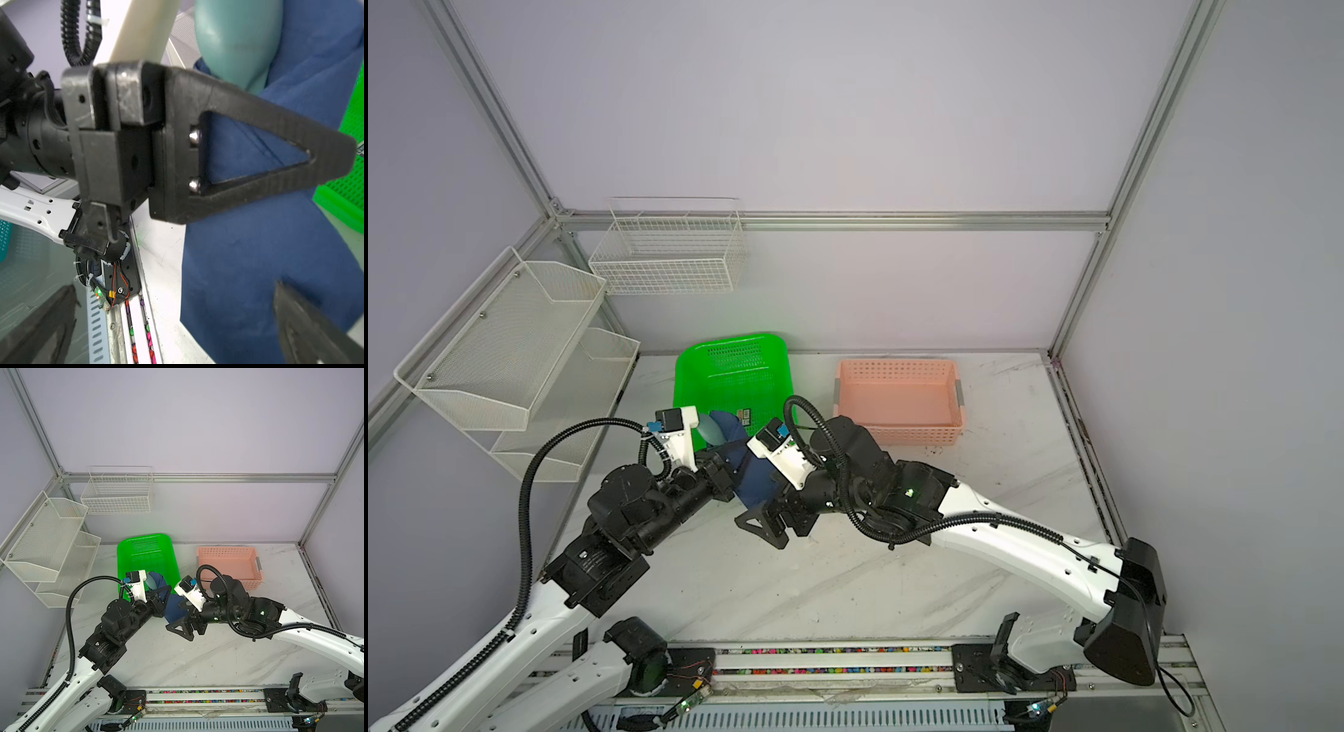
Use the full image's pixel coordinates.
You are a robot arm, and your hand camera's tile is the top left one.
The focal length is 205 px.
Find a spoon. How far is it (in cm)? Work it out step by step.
Location: (237, 41)
Endpoints: (198, 47), (278, 47)
Apparent size = 278 - 198 = 80 px
Real size ~ 3.4 cm
Distance = focal length * real size / apparent size = 205 * 3.4 / 80 = 8.7 cm
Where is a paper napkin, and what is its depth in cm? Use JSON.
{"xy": [246, 252], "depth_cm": 10.2}
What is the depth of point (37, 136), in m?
0.115
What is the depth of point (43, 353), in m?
0.076
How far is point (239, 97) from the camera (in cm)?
8.1
